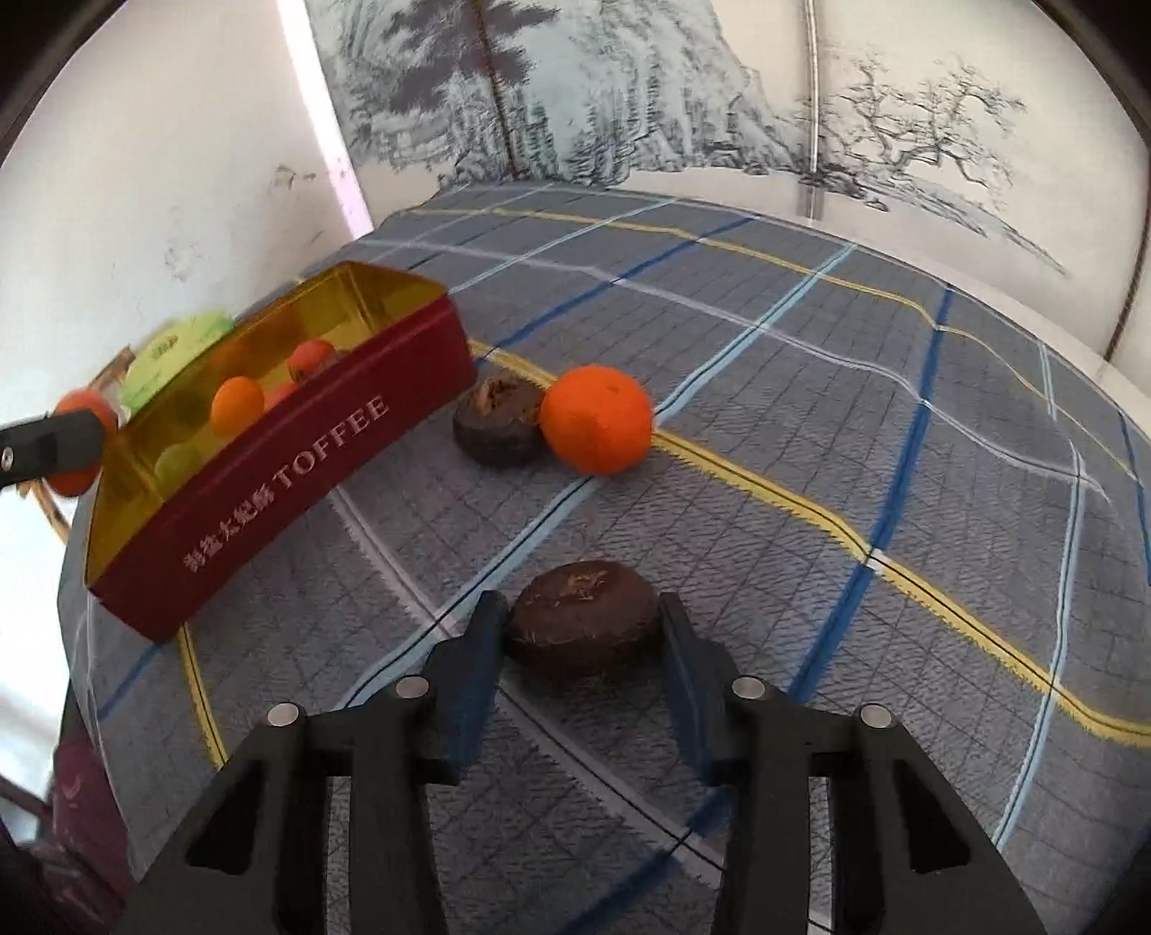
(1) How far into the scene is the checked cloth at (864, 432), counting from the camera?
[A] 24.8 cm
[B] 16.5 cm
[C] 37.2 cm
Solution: B
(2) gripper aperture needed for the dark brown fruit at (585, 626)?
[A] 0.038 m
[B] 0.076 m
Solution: A
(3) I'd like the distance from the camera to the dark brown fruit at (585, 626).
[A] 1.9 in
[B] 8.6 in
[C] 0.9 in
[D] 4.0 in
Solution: D
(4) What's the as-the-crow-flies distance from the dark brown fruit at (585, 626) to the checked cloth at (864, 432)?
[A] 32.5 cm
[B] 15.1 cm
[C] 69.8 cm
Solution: B
